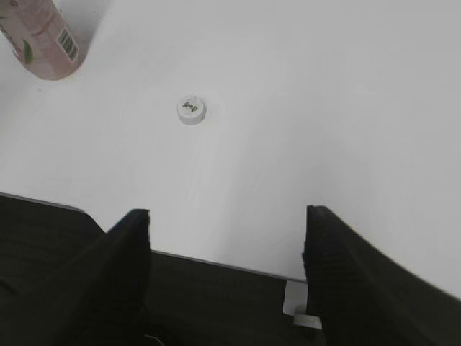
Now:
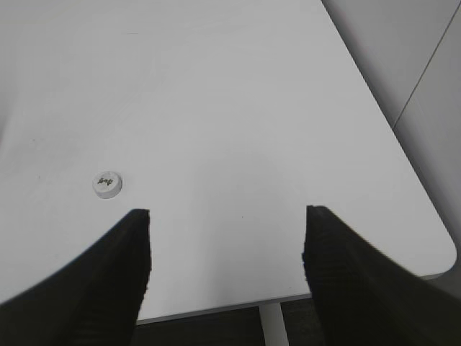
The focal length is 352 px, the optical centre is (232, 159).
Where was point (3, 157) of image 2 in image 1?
[98, 50]
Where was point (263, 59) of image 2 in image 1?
[400, 8]
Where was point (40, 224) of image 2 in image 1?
[120, 131]
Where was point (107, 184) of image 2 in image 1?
[192, 110]
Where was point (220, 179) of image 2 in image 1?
[308, 139]
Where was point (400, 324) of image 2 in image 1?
on the gripper
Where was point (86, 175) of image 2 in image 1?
[172, 93]
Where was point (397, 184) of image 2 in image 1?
out of view
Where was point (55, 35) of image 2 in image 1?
out of view
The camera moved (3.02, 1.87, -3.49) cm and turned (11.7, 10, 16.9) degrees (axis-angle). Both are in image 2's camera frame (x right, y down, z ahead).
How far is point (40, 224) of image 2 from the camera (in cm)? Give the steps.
Match in image 1: (120, 131)
Lens distortion: small
Corrected for the turn = (120, 131) rotated by (-11.7, -10, -16.9) degrees = (53, 250)
Parallax in y = 250 - 224 = 26 px
Pixels from centre = 250 - 159 = 91 px
Depth = (focal length * move down - pixels from centre * move ahead) / parallax = (352 * 1.87 - 91 * (-3.49)) / 26 = (658.24 - (-317.59)) / 26 = 975.83 / 26 = 37.5 cm
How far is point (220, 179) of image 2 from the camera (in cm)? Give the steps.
Match in image 1: (308, 139)
Lens distortion: small
Corrected for the turn = (308, 139) rotated by (-11.7, -10, -16.9) degrees = (248, 198)
Parallax in x = 248 - 220 = 28 px
Pixels from centre = 248 - 232 = 16 px
Depth = (focal length * move right - pixels from centre * move ahead) / parallax = (352 * 3.02 - 16 * (-3.49)) / 28 = (1063.04 - (-55.84)) / 28 = 1118.88 / 28 = 40.0 cm
